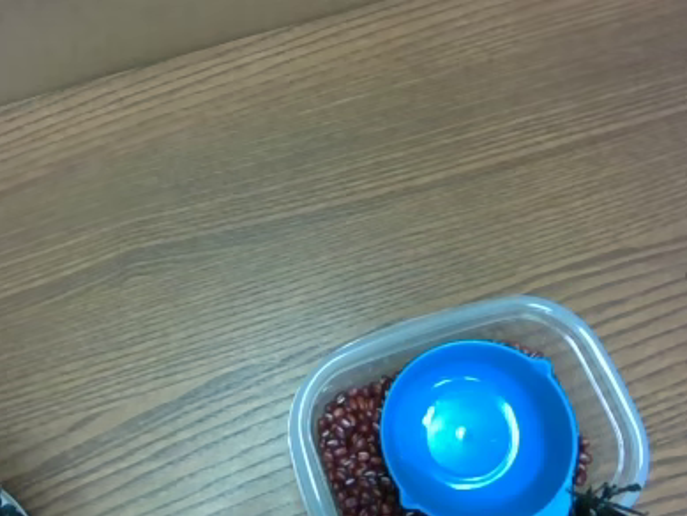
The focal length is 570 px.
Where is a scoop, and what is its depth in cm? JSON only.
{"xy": [475, 433], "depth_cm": 29.0}
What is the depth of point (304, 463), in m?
0.269
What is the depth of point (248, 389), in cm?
35.5
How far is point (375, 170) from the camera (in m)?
0.402
